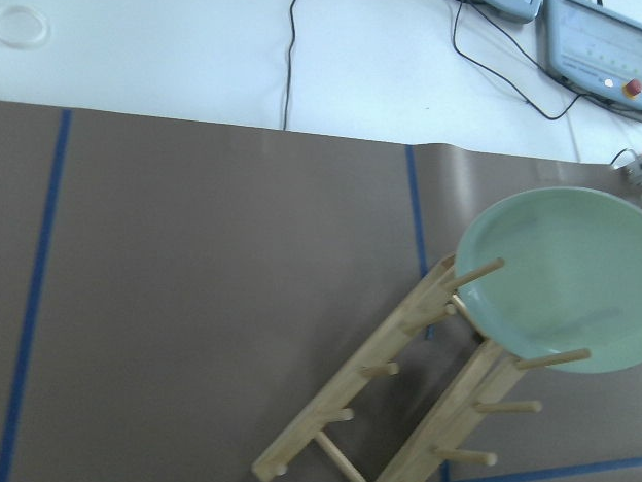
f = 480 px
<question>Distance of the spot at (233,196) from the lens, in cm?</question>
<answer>Maybe 53.0 centimeters.</answer>
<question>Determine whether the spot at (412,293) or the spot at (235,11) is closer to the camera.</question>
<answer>That would be the spot at (412,293).</answer>
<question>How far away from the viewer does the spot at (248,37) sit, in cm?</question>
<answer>Depth: 72.0 centimeters.</answer>
